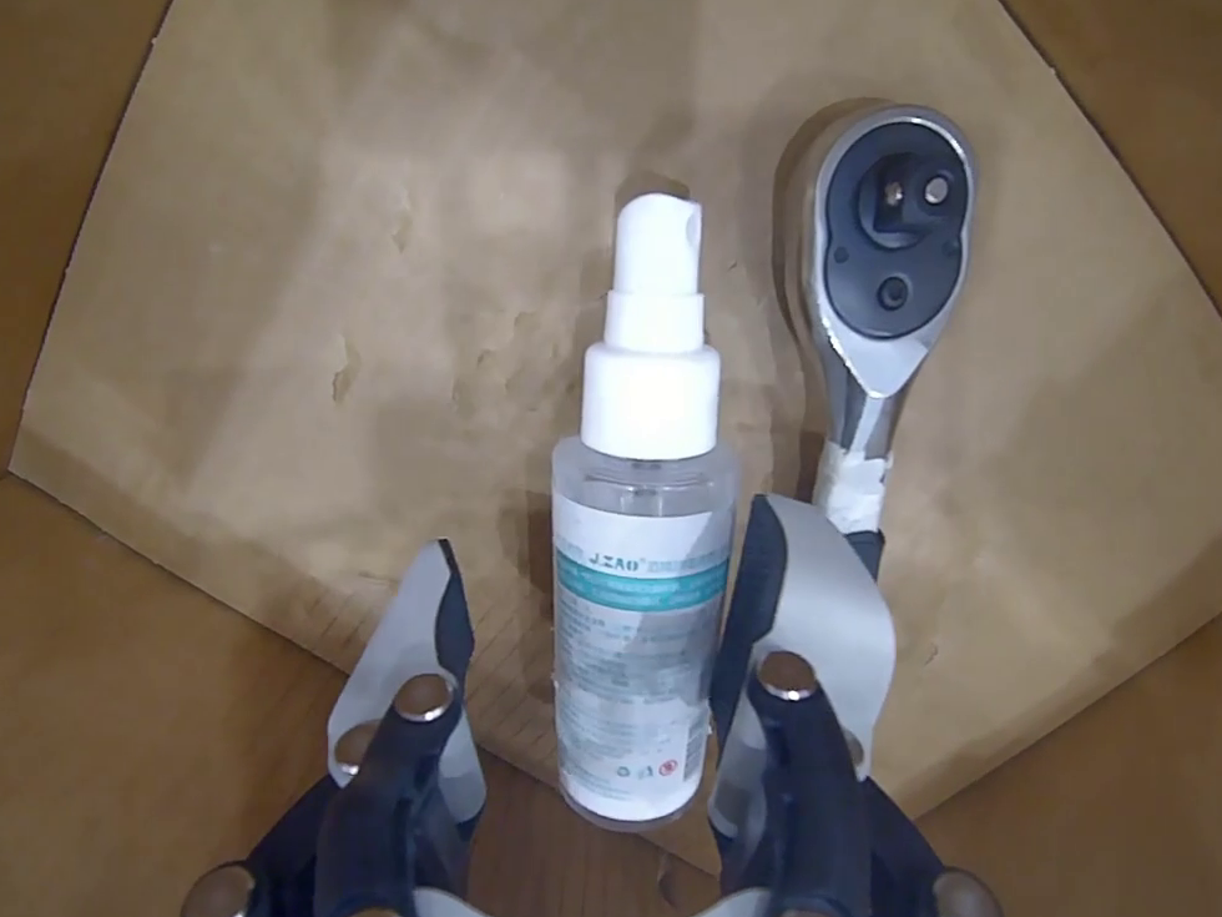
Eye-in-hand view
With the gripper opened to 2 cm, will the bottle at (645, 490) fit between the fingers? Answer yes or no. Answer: no
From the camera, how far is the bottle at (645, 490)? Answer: 10.4 cm
